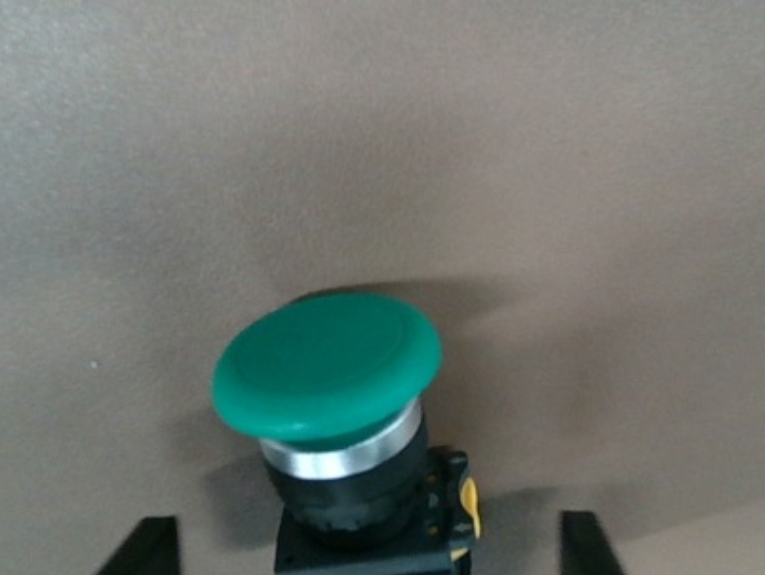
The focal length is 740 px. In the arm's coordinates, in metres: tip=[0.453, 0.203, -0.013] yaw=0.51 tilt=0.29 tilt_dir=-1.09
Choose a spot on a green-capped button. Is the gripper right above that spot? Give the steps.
Green-capped button: pixel (328, 368)
Going straight down, the gripper lands at: (372, 538)
Gap right in the image ≈ -0.004 m
Gap up in the image ≈ 0.057 m
Image right, in the arm's axes = (cos(yaw), sin(yaw)) = (cos(0.51), sin(0.51)) = (0.873, 0.488)
Image up, in the arm's axes = (-sin(yaw), cos(yaw)) = (-0.488, 0.873)
Move = gap right × image right + gap up × image up = -0.004 × (0.873, 0.488) + 0.057 × (-0.488, 0.873) = (-0.031, 0.048) m
Goal = tip + move = (0.453, 0.203) + (-0.031, 0.048) = (0.422, 0.251) m
Length of the move = √((-0.031)² + 0.048²) = 0.057 m
Lined up (within 0.02 m)? 0.057 ≥ 0.02, so no
